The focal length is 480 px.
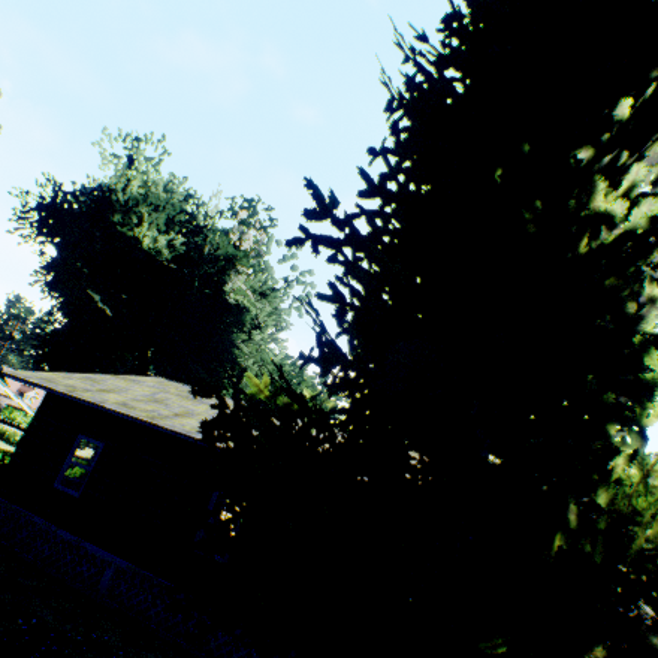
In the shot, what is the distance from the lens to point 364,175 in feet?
30.2

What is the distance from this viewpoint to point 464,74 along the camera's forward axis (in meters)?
8.70

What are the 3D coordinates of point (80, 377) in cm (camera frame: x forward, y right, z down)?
(1602, -847, 168)

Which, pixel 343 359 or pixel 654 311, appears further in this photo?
pixel 343 359

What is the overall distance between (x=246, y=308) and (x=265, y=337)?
230 centimetres

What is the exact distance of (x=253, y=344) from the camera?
3133 centimetres

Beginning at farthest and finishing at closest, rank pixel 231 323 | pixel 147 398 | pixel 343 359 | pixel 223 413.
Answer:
pixel 231 323 > pixel 147 398 > pixel 343 359 > pixel 223 413

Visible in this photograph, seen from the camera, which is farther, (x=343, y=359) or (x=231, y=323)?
(x=231, y=323)

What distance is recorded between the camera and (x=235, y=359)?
3013cm

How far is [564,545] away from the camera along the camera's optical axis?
391 cm

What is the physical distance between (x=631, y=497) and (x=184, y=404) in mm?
13264

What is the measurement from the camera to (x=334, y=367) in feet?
25.7

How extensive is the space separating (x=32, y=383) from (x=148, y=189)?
18.6 meters

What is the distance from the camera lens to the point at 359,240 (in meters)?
8.53

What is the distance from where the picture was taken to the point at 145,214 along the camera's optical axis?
90.1ft

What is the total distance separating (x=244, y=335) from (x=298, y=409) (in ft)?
76.4

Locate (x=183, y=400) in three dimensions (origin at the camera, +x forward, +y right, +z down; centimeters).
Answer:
(1616, -501, 246)

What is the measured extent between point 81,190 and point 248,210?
1027 centimetres

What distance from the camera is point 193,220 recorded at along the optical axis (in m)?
32.7

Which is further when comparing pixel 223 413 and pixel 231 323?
pixel 231 323

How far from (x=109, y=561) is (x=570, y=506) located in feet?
39.3

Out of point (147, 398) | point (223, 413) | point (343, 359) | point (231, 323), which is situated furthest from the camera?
point (231, 323)

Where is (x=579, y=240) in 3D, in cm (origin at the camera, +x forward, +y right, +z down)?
(517, 264, -93)
